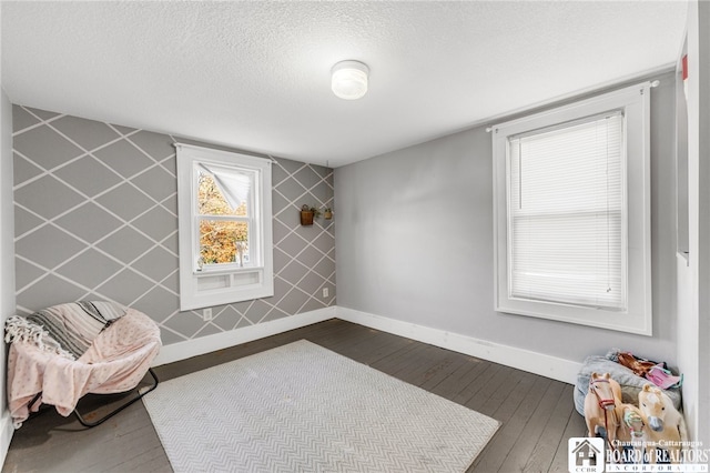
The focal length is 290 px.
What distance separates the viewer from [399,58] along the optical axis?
172 centimetres

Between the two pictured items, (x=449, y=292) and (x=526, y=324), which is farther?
(x=449, y=292)

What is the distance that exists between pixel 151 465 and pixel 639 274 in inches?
126

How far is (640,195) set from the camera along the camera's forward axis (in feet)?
6.51

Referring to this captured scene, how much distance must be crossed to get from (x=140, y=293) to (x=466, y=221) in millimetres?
3176

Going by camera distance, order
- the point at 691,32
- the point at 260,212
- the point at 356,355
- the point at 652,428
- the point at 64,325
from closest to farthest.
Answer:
the point at 691,32 < the point at 652,428 < the point at 64,325 < the point at 356,355 < the point at 260,212

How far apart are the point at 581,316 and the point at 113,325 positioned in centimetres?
370

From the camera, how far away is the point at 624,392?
173 cm

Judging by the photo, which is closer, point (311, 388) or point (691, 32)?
point (691, 32)

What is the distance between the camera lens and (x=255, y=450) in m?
1.66

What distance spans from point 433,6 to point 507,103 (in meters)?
1.32

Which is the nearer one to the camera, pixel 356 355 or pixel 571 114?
pixel 571 114

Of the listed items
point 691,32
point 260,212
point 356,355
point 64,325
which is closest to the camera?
point 691,32

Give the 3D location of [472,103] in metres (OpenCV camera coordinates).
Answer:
(0.93, -1.06, 2.34)

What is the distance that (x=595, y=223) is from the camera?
2.20m

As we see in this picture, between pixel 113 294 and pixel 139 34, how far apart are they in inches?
84.2

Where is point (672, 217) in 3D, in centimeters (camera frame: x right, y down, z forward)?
(205, -13, 189)

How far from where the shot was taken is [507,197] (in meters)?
2.60

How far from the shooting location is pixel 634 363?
1.91 meters

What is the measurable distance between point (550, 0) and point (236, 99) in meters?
1.97

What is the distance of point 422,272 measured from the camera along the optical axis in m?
3.31

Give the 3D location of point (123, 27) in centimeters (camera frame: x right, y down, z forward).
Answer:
(-113, -103, 144)

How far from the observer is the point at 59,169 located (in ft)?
7.70
